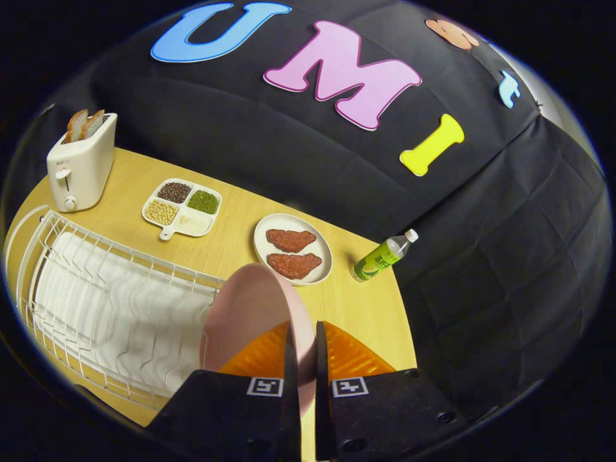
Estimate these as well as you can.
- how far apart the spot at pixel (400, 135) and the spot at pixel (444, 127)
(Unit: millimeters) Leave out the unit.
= 191
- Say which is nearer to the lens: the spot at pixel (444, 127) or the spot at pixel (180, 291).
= spot at pixel (180, 291)
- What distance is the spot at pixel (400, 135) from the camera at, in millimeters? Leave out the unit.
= 537
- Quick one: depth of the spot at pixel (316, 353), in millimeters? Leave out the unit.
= 101
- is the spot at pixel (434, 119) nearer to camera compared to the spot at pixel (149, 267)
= no
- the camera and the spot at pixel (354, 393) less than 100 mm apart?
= yes
